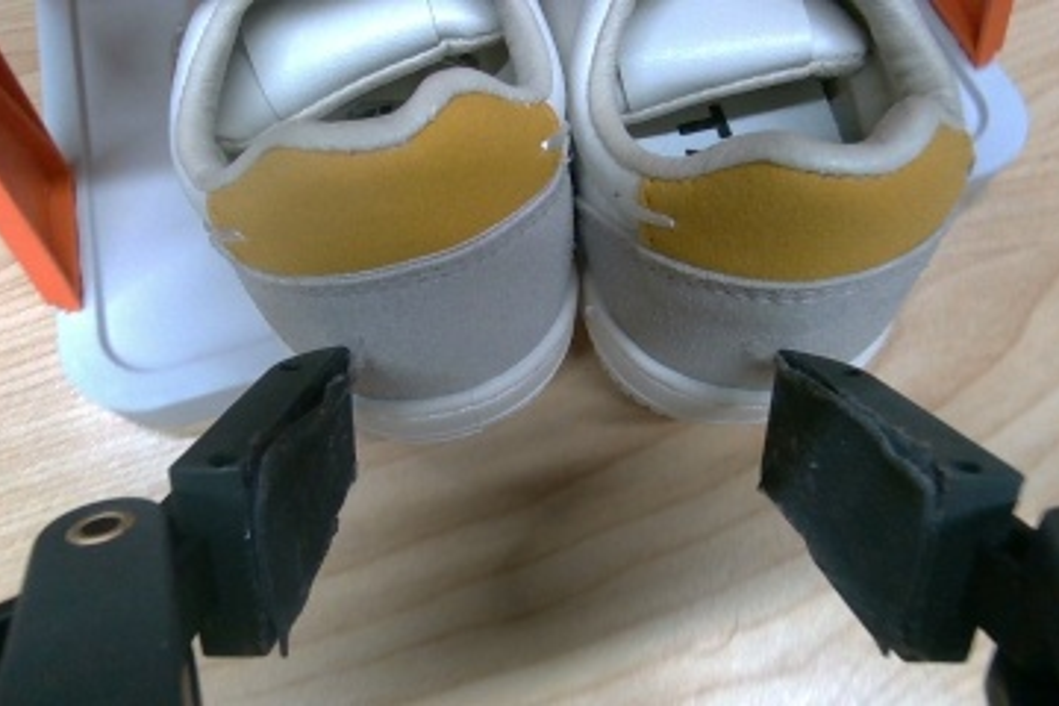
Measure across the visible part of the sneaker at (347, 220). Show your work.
True size ≈ 5.1 cm
Endpoints: (204, 220), (572, 220)
Size in pixels = 572 - 204 = 368 px
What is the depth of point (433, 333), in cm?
9.4
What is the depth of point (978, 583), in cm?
6.7
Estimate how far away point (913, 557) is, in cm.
6.9
